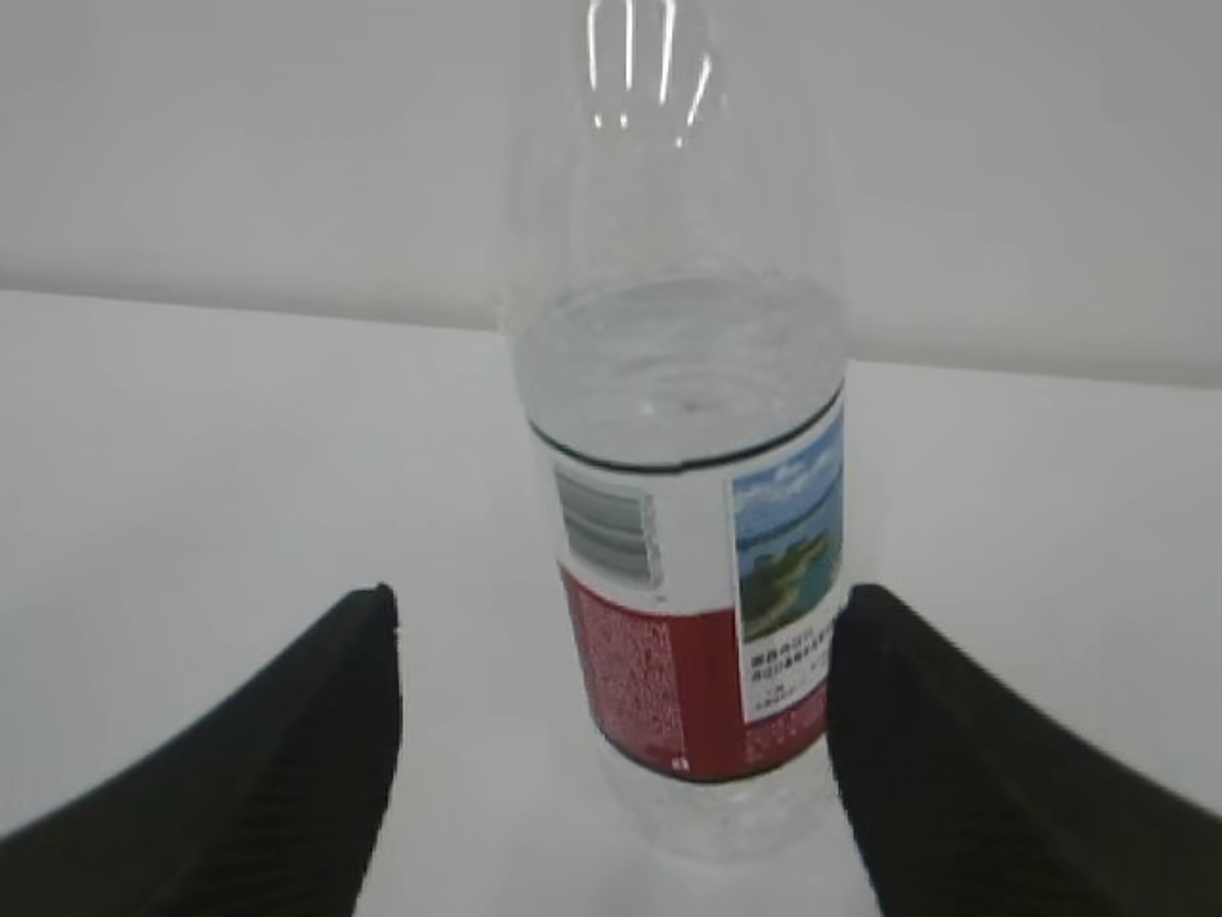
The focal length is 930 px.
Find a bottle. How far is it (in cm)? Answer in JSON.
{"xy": [676, 323], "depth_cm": 16.0}
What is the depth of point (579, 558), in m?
0.186
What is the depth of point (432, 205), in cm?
47.1
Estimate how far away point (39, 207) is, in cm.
57.1
